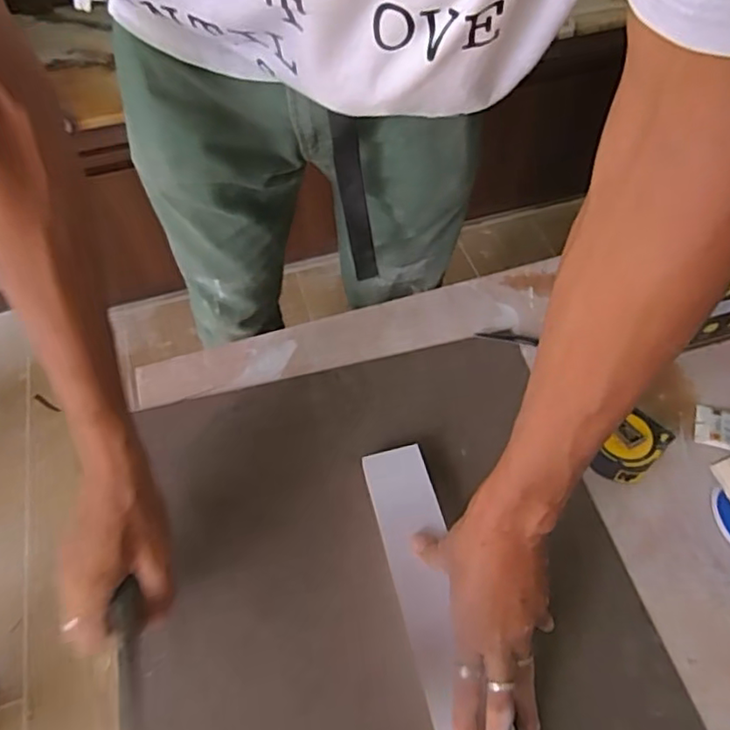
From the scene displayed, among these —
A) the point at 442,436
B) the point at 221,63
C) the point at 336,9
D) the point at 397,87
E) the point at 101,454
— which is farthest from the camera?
the point at 442,436

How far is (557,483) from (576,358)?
0.305 feet

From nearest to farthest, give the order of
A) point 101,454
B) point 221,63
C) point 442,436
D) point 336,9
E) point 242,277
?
point 336,9, point 101,454, point 221,63, point 442,436, point 242,277

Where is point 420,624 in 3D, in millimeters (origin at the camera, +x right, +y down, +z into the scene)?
(44, 202, 472)

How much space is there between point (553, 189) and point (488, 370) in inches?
31.19

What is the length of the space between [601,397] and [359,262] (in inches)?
13.94

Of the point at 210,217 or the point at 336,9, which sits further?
the point at 210,217

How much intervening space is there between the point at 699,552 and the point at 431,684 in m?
0.253

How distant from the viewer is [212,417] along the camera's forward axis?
59.3 cm

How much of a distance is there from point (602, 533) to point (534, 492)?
8.20 inches

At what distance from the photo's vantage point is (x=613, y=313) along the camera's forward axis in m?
0.257

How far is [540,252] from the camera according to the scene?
144.0 cm

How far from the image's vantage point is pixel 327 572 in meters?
0.511

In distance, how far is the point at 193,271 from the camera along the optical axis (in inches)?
27.46

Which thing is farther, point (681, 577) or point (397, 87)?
point (681, 577)

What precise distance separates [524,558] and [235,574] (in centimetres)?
25.0

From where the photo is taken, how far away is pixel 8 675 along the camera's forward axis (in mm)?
976

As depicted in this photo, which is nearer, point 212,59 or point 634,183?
point 634,183

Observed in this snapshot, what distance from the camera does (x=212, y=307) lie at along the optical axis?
735 millimetres

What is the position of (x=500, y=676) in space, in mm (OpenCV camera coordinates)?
(91, 208, 403)

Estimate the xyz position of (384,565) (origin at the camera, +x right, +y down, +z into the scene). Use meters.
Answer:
(0.017, 0.167, 0.506)

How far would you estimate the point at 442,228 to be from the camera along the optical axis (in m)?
0.632

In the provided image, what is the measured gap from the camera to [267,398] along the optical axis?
598 millimetres
